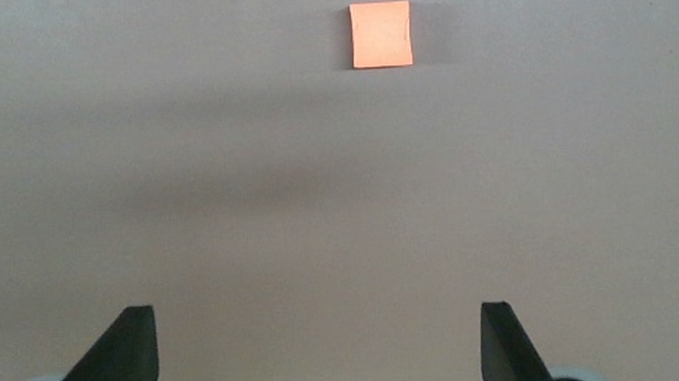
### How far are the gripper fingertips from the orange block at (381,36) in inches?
16.3

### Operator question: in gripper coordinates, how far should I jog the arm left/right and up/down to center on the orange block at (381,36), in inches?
right by 1.6 / up by 3.5

